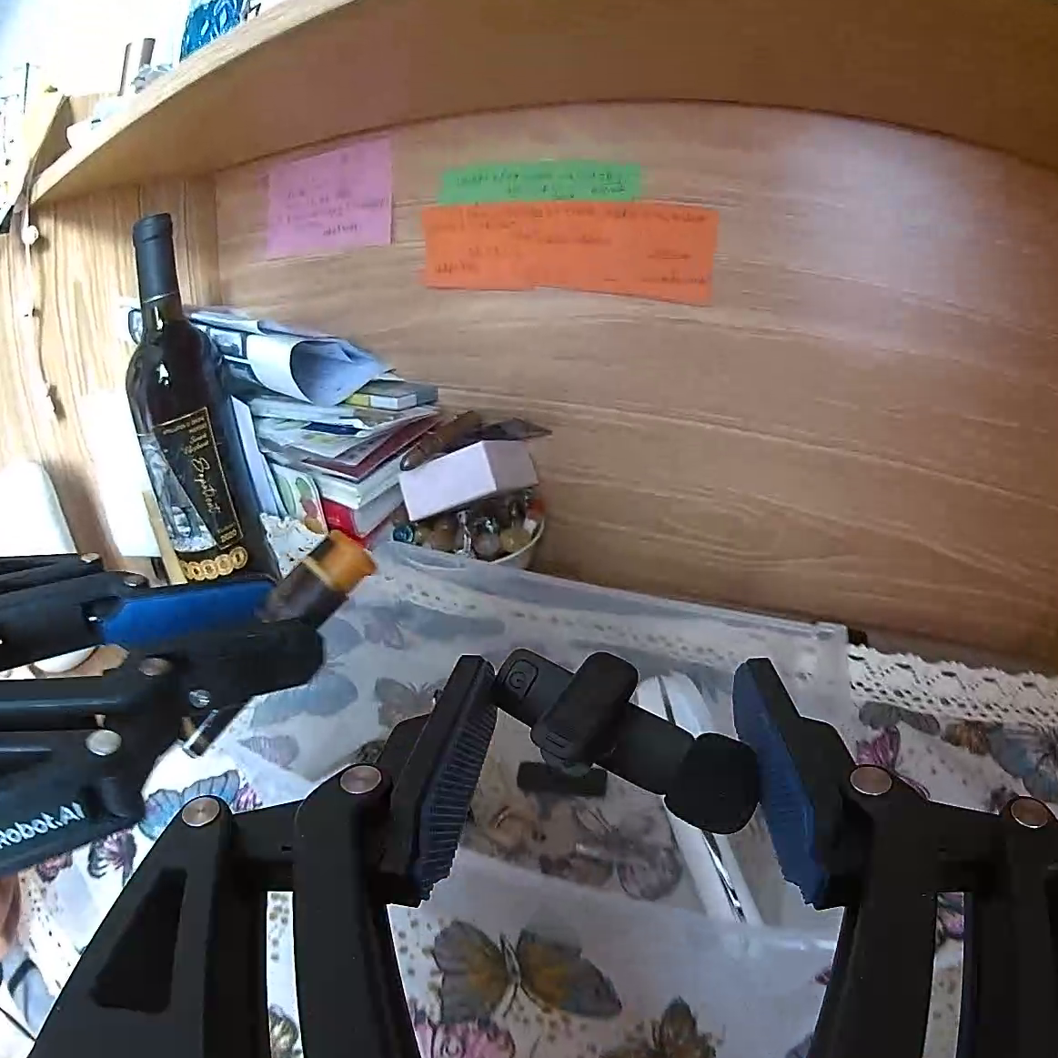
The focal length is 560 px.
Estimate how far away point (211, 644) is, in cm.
10.5
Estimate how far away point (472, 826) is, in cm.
23.1
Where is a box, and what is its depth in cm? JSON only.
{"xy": [487, 468], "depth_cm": 34.3}
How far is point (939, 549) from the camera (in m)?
0.344
